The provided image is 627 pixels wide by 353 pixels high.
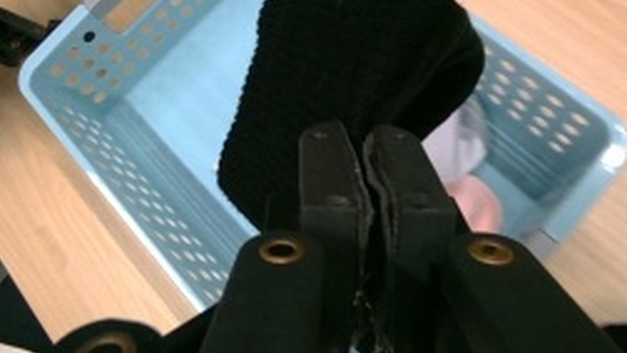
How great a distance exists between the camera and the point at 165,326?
365mm

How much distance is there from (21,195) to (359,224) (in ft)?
1.305

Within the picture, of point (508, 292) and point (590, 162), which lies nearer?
point (508, 292)

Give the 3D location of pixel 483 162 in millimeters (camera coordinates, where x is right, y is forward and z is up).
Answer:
(107, 342, 9)

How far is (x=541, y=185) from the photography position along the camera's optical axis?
1.084 ft

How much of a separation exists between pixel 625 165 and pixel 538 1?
0.123 metres

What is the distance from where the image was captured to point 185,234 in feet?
1.125

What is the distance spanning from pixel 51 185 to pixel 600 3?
1.344 ft

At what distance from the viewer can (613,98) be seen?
1.111 ft

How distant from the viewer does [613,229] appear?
32.3cm

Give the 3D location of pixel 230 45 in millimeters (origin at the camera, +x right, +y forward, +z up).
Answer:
(-62, 396, 98)

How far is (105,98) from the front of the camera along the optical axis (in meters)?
0.390

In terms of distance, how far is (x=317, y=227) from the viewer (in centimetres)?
7.9

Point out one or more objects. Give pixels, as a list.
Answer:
- black sock [347,70]

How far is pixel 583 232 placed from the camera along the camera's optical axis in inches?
12.84

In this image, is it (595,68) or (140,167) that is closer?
(595,68)

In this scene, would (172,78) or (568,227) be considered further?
(172,78)

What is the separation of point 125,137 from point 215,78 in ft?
0.261
